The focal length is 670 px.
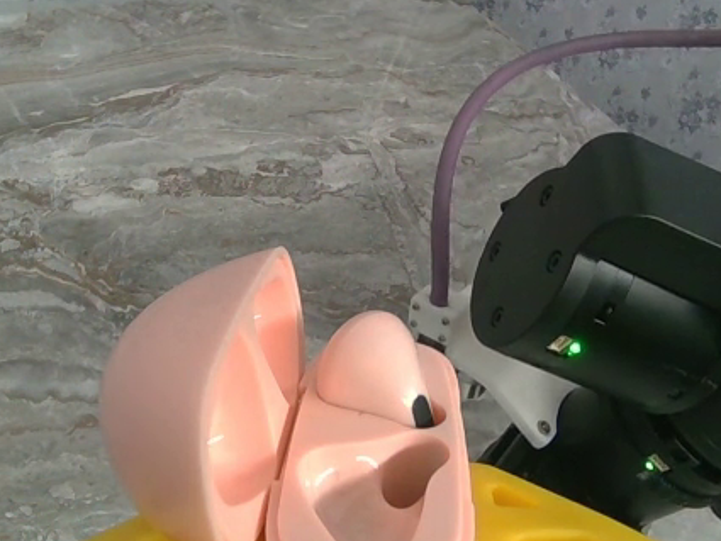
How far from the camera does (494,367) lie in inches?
10.18

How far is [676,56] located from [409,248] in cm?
44.2

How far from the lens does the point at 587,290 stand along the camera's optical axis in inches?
6.76

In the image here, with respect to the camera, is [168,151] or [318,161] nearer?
[168,151]

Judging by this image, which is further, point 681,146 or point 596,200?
point 681,146

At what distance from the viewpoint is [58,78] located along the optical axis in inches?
17.94

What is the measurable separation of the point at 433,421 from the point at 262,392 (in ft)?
0.072

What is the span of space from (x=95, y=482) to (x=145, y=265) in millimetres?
129

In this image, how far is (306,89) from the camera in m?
0.547

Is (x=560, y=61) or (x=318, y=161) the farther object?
(x=560, y=61)

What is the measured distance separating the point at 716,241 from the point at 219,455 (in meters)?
0.144

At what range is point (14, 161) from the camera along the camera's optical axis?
15.61 inches

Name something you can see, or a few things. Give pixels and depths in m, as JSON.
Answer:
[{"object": "lid", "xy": [206, 419], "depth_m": 0.056}, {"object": "pink case", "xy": [367, 521], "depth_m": 0.071}]

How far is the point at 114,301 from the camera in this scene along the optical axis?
0.359m

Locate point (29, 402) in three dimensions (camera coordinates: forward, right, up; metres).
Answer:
(0.309, -0.155, -0.062)

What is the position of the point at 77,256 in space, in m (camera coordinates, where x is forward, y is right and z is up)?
(0.368, -0.158, 0.008)

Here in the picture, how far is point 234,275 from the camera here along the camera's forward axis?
7.6 cm

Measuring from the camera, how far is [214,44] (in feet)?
1.779
